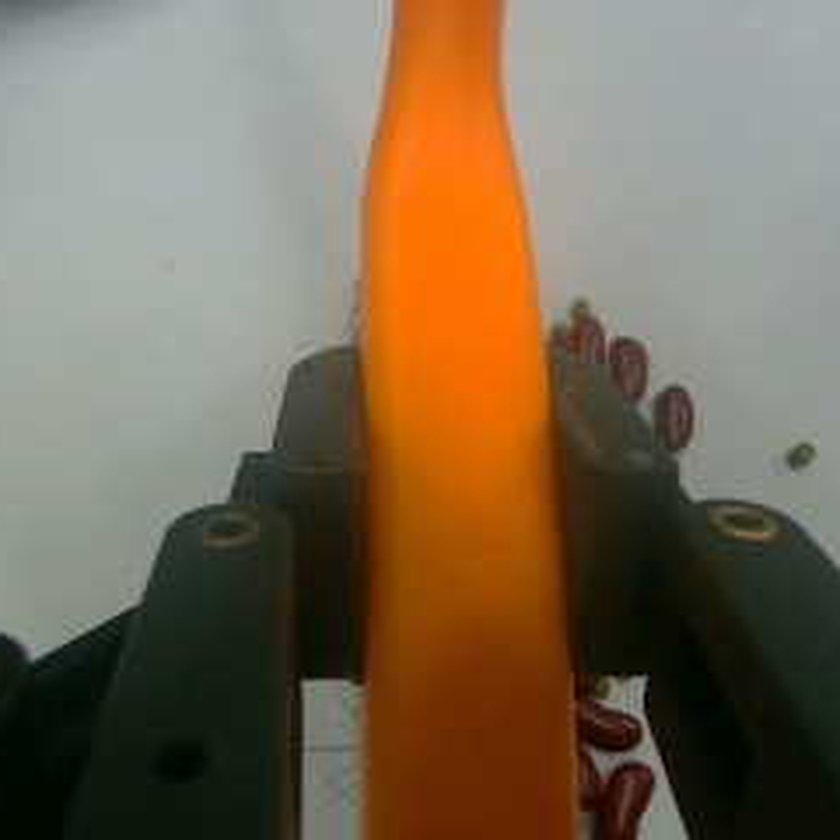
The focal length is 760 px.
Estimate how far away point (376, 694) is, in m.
0.078
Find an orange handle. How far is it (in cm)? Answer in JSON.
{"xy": [470, 726], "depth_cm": 7.5}
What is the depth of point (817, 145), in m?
0.195
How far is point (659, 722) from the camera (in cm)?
7.4
